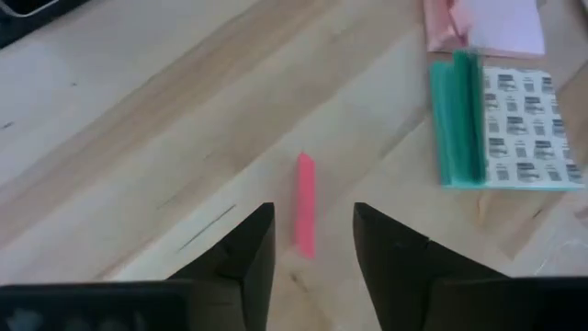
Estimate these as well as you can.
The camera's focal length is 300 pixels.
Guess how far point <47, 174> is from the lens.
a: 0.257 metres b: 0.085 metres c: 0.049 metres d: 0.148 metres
d

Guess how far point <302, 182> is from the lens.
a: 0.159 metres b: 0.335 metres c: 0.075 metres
a

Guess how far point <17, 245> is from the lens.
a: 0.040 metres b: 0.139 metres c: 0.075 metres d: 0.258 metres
b

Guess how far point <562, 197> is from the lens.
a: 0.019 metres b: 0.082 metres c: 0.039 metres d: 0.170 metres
d

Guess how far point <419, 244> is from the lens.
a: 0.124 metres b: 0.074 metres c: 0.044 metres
b

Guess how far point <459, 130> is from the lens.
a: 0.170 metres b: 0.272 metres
a

